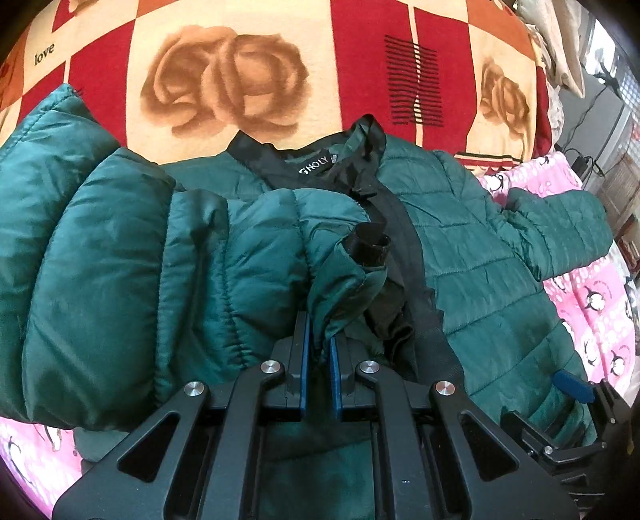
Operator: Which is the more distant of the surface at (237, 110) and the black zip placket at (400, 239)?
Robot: the surface at (237, 110)
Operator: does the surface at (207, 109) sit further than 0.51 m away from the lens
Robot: no
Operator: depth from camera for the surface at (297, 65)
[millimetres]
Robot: approximately 223 mm
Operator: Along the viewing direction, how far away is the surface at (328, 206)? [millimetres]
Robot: approximately 142 mm
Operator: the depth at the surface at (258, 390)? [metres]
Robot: approximately 0.064 m
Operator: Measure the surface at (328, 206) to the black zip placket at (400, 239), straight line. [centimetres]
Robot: approximately 8.3 cm
